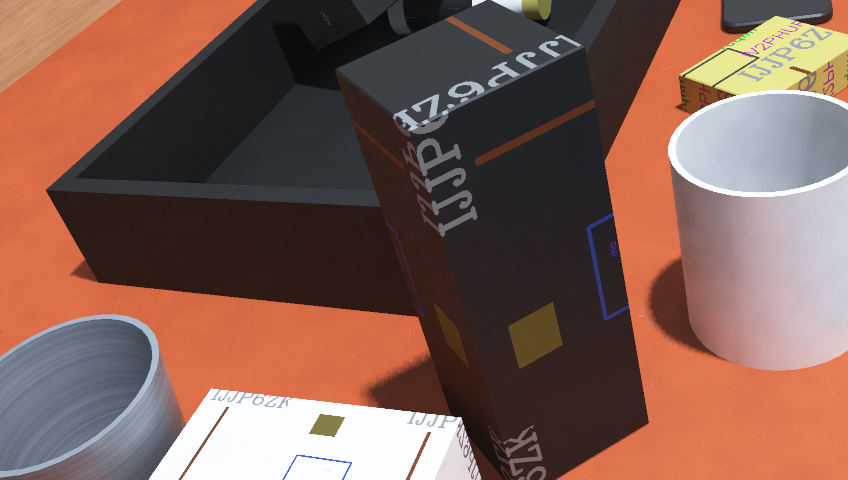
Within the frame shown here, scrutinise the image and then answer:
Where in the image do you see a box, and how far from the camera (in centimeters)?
(769, 64), 60.4 centimeters

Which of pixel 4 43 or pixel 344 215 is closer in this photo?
pixel 344 215

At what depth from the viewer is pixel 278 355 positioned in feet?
1.781

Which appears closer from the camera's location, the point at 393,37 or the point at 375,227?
the point at 375,227

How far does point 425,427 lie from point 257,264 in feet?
0.747

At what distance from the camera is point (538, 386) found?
0.397 meters

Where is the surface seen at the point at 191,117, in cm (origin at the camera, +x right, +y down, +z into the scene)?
(-16.4, -8.7, 69.9)

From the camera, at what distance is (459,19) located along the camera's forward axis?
1.226ft

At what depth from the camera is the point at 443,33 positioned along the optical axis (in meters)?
0.367

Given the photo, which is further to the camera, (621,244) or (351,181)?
(351,181)

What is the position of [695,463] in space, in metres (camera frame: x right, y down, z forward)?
(0.115, 0.094, 0.417)

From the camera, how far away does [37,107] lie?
916 mm

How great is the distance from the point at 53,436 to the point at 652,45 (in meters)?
0.470

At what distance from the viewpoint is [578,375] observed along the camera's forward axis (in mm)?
405

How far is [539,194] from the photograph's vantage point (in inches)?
13.87

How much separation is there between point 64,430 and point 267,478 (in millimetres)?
138

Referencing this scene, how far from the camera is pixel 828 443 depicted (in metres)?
0.409

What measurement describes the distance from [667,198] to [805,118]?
5.05 inches
